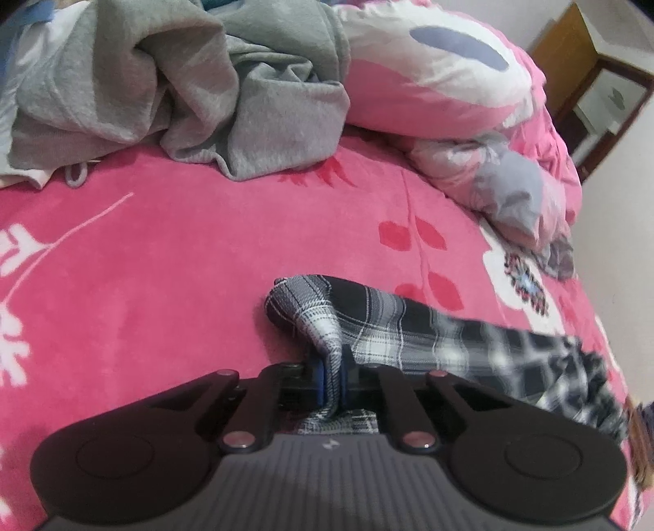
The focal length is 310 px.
farther item, the point at (562, 208) vs the point at (430, 81): the point at (562, 208)
closer: the point at (478, 78) or the point at (75, 365): the point at (75, 365)
the point at (502, 159) distance from viewpoint: 406 millimetres
the point at (488, 330) depth: 239 millimetres
